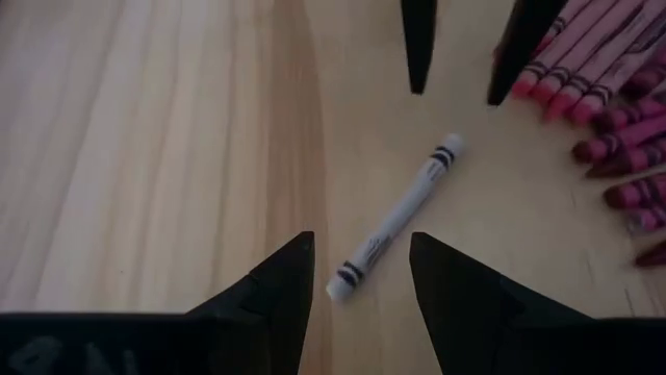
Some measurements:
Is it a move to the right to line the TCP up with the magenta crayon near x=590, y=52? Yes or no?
Yes.
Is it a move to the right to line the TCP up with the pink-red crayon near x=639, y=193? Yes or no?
Yes.
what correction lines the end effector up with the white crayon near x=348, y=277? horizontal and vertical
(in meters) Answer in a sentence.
The lateral and vertical move bringing the gripper in line with the white crayon near x=348, y=277 is 0.005 metres left and 0.021 metres down.
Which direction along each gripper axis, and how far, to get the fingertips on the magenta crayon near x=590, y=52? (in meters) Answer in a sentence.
The TCP reaches the magenta crayon near x=590, y=52 after a tool-frame translation of 0.097 metres right, 0.062 metres up and 0.056 metres forward.
